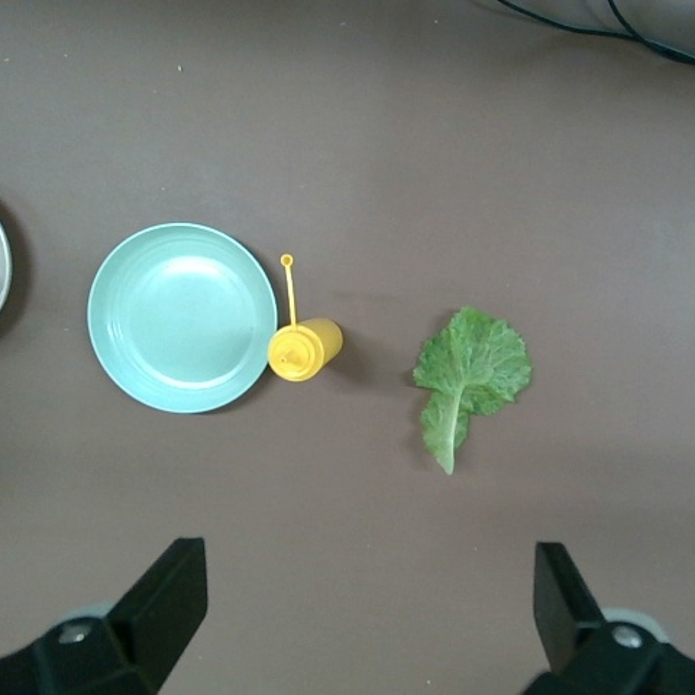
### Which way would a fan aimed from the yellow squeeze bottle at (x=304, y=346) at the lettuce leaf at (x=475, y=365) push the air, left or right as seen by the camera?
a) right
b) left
a) right

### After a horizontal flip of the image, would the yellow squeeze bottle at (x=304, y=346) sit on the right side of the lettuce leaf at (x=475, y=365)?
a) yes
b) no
a) yes

